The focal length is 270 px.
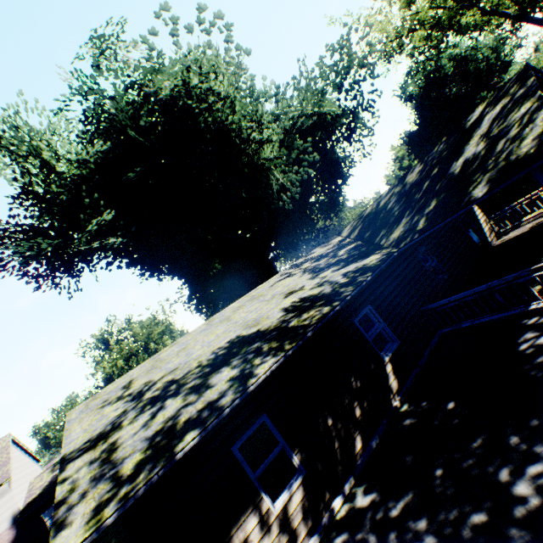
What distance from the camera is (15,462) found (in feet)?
93.0

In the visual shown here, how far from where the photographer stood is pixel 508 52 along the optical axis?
66.0 meters

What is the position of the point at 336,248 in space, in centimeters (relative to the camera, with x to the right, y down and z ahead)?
(330, -119, 1382)

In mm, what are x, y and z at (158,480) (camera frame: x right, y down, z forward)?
(-2148, 3966, 5148)

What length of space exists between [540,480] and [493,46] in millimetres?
97970

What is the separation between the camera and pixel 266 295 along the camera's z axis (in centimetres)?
1127

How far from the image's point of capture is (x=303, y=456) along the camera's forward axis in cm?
636

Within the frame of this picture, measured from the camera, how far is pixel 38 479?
28.3 m

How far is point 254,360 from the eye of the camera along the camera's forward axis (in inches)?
244

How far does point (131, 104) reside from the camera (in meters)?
16.3

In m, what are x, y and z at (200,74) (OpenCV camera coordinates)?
(-3.70, -10.30, 14.17)

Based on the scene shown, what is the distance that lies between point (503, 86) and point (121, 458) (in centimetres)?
1528

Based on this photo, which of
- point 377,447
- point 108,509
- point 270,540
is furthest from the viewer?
point 377,447

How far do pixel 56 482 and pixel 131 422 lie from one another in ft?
104

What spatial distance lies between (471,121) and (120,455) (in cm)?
1446

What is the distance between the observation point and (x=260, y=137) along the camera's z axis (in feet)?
47.7

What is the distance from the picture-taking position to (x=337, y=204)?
2536 centimetres

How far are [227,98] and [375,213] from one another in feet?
33.0

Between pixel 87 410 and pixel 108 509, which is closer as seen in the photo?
pixel 108 509

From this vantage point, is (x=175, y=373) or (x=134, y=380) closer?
(x=175, y=373)

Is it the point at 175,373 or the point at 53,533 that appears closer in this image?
the point at 53,533

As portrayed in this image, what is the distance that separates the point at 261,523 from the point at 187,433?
273 centimetres

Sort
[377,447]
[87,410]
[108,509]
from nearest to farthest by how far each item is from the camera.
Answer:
[108,509]
[377,447]
[87,410]
